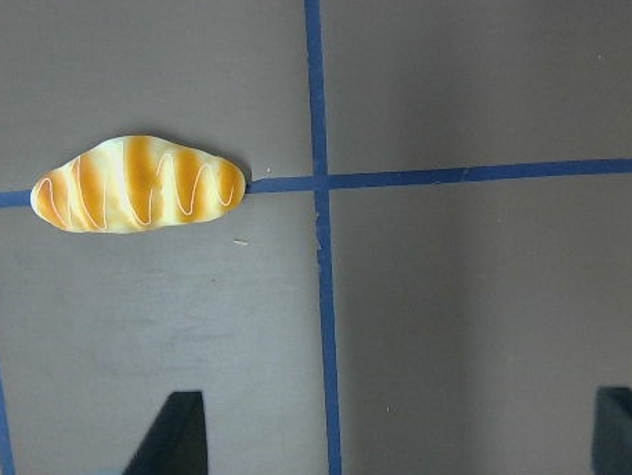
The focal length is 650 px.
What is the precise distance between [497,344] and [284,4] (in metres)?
0.28

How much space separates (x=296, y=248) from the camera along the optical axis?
455 millimetres

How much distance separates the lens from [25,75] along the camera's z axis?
43.9 centimetres

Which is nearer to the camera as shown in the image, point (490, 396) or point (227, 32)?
point (227, 32)

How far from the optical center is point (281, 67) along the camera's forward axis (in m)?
0.43

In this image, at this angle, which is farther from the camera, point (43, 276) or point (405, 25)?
point (43, 276)

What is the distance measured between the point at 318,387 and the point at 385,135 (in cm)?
18.8

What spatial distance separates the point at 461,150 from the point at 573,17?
0.373ft

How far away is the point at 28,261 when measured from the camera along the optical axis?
0.46 metres

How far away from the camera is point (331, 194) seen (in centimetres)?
44.8

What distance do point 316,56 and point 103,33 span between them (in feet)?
0.46

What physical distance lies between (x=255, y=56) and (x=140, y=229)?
137 mm

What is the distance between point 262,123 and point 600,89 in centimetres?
23.1

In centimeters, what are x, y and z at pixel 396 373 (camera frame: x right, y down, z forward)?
(5.9, 9.9, 47.0)

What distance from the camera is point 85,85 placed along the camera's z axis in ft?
1.44

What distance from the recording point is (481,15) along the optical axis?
42.5cm

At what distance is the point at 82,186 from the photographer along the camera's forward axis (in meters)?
0.42

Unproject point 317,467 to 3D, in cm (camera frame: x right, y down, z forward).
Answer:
(0.1, 17.2, 48.4)

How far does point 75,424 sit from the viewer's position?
1.581 ft

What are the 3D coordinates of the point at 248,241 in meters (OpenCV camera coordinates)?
(-0.047, 0.003, 0.455)

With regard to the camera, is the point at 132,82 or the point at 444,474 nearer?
the point at 132,82
